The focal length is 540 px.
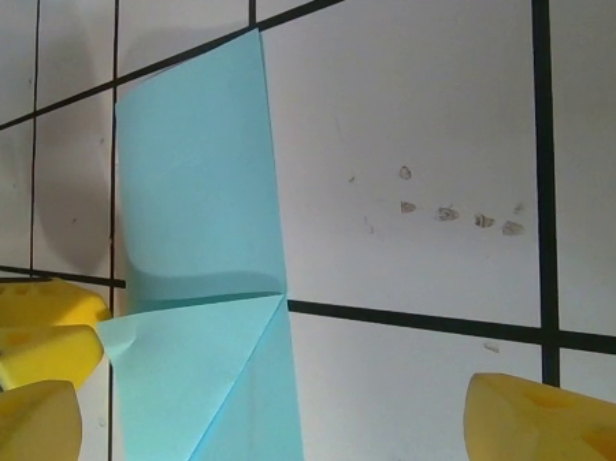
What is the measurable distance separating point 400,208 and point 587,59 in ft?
0.191

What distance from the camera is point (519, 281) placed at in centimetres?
13.6

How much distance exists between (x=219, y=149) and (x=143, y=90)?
65mm

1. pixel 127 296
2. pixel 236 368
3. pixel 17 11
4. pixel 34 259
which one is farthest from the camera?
pixel 17 11

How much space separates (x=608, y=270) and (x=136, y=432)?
20.5cm

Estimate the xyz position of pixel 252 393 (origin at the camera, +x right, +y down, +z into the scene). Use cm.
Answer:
(-2.0, 5.8, 19.5)

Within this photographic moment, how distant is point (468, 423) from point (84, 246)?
0.236m

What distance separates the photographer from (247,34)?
0.199 meters

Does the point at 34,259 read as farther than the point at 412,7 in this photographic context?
Yes

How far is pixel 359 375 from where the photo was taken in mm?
166

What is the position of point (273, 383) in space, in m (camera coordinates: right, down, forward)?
(-0.012, 0.053, 0.189)

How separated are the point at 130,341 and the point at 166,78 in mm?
121

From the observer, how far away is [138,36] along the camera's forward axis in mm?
247

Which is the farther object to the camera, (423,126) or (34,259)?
(34,259)

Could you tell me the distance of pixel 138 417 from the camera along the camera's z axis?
24.2cm

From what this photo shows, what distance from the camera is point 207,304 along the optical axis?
0.697ft

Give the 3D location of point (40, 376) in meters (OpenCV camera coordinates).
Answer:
(-0.095, 0.052, 0.185)

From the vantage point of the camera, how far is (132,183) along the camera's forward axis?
9.79 inches

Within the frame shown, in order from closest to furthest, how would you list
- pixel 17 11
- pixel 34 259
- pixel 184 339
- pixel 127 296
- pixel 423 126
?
pixel 423 126, pixel 184 339, pixel 127 296, pixel 34 259, pixel 17 11

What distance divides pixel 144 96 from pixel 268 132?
0.086 m

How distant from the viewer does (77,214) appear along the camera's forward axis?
28.5cm

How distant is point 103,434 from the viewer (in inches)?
10.40
